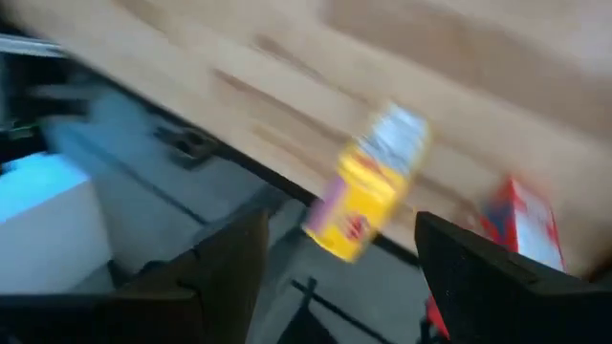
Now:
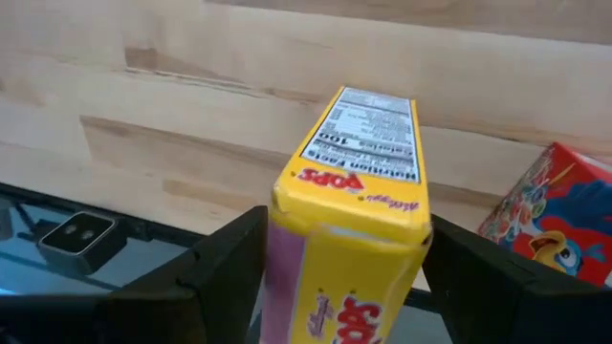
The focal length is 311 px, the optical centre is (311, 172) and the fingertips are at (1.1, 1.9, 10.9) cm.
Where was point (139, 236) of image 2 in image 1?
[221, 155]
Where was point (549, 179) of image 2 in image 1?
[495, 196]
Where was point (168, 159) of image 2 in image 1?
[262, 112]
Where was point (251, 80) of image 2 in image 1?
[331, 78]
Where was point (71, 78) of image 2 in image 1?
[214, 42]
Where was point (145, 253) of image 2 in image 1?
[224, 168]
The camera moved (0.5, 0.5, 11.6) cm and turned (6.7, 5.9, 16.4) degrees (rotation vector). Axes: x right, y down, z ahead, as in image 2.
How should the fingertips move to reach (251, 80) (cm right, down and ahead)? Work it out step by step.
Match in image 1: (331, 78)
Lens distortion: small
Without the rotation = (331, 78) rotated by (-6.7, -5.9, -16.4) degrees = (278, 119)
Disparity in y = 119 − 80 = 39 px
Pixels from centre = 119 − 172 = -53 px
Depth = (focal length × move down − pixels from centre × move ahead) ÷ disparity = (311 × 0.5 − (-53) × 11.6) ÷ 39 = (155.5 − (-614.8)) ÷ 39 = 770.3 ÷ 39 = 19.8 cm
Right of the camera = (x − centre x) × depth ÷ focal length = (251 − 311) × 19.8 ÷ 311 = -3.8 cm
Down from the camera = (y − centre y) × depth ÷ focal length = (80 − 172) × 19.8 ÷ 311 = -5.9 cm
From the fingertips = (right, down, depth) − fingertips = (-3.8, -5.9, 19.8) − (1.1, 1.9, 10.9) = (-4.9, -7.8, 8.9) cm
Between the fingers? no
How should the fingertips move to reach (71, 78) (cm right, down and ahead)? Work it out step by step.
Match in image 1: (214, 42)
Lens distortion: small
Without the rotation = (214, 42) rotated by (-6.7, -5.9, -16.4) degrees = (154, 115)
Disparity in x = 154 − 71 = 83 px
Pixels from centre = 154 − 311 = -157 px
Depth = (focal length × move right − pixels from centre × move ahead) ÷ disparity = (311 × 0.5 − (-157) × 11.6) ÷ 83 = (155.5 − (-1821.2)) ÷ 83 = 1976.7 ÷ 83 = 23.8 cm
Right of the camera ≈ -18.6 cm
Down from the camera ≈ -7.3 cm
From the fingertips = (right, down, depth) − fingertips = (-18.6, -7.3, 23.8) − (1.1, 1.9, 10.9) = (-19.7, -9.2, 12.9) cm
Between the fingers? no
